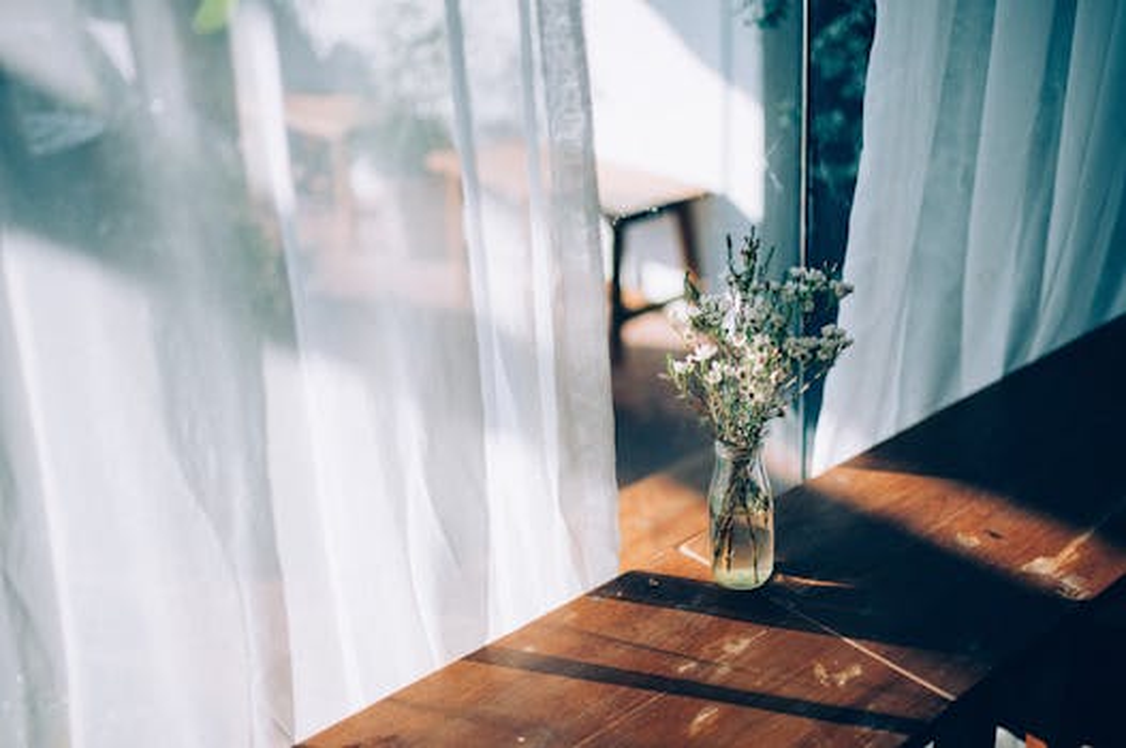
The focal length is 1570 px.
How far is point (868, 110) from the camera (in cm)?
190.5
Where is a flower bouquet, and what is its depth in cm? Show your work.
Location: (753, 390)
Opposite edges: (731, 586), (757, 236)
Size in the image = sqrt((757 - 731)^2 + (586 - 236)^2) = 351 px
True size: about 32.9 cm
Depth = focal length * true size / size in the image = 1570 * 32.9 / 351 = 147.2 cm
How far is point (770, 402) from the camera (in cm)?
146.7
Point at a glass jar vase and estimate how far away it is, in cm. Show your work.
Location: (740, 518)
Opposite edges: (738, 447), (742, 588)
Size in the image = sqrt((742 - 738)^2 + (588 - 447)^2) = 141 px
True size: about 13.7 cm
Depth = focal length * true size / size in the image = 1570 * 13.7 / 141 = 152.5 cm
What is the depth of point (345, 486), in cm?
157.5
